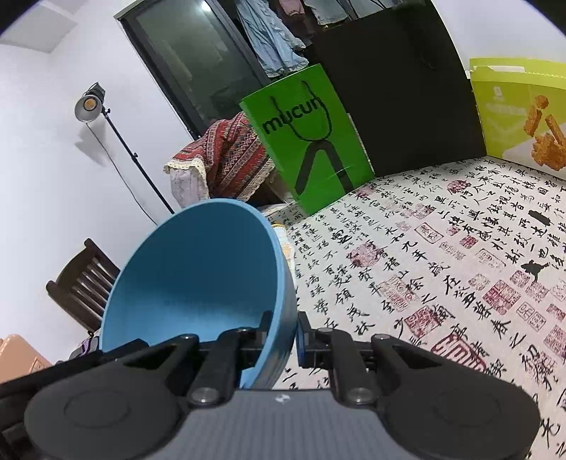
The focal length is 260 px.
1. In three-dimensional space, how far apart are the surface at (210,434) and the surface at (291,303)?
roughly 7.5 centimetres
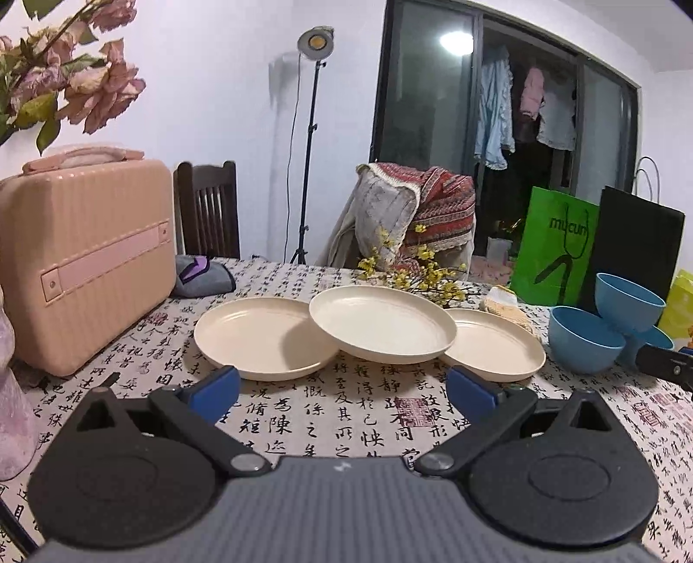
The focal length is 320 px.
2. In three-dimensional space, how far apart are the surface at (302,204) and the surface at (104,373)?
roughly 156.7 centimetres
